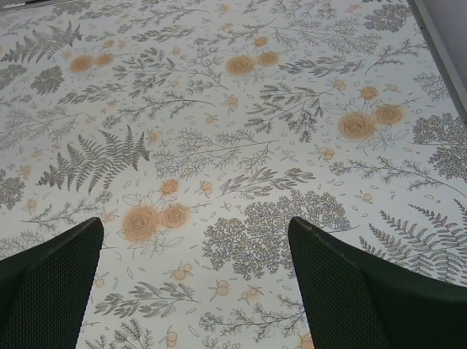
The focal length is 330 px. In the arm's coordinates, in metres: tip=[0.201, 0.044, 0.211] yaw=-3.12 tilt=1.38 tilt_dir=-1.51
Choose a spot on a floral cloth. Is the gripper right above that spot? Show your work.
Floral cloth: at (195, 113)
Going straight down, the gripper lands at: (236, 300)
Gap right in the picture ≈ -0.041 m
Gap up in the picture ≈ 0.240 m
Picture right, in the arm's axes = (cos(yaw), sin(yaw)) = (cos(-3.12), sin(-3.12)) = (-1.000, -0.022)
Picture up, in the arm's axes = (-sin(yaw), cos(yaw)) = (0.022, -1.000)
Move = gap right * picture right + gap up * picture up = -0.041 * (-1.000, -0.022) + 0.240 * (0.022, -1.000) = (0.046, -0.239) m
Goal = tip + move = (0.201, 0.044) + (0.046, -0.239) = (0.247, -0.195) m
Distance to move = sqrt(0.046^2 + (-0.239)^2) = 0.243 m
Lined up (within 0.02 m)? 0.243 >= 0.02, so no
